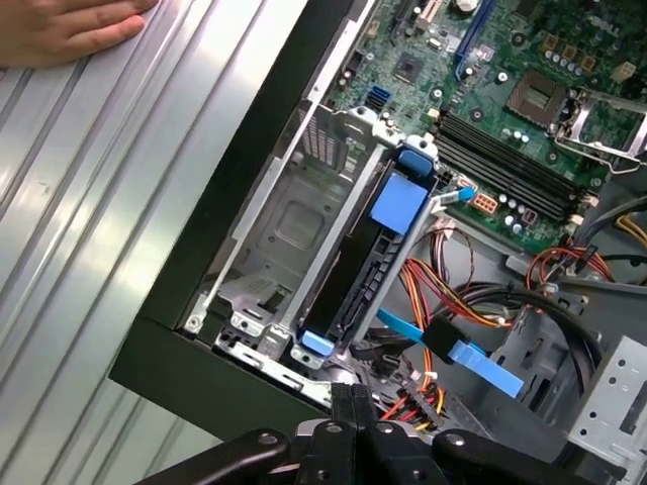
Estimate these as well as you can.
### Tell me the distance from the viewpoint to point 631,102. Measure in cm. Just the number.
32.4

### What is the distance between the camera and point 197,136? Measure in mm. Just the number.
365

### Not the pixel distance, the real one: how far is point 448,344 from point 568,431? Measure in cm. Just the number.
10.4

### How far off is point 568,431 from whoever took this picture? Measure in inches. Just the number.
8.0

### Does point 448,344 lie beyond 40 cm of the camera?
No

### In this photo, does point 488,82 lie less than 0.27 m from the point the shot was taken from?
No

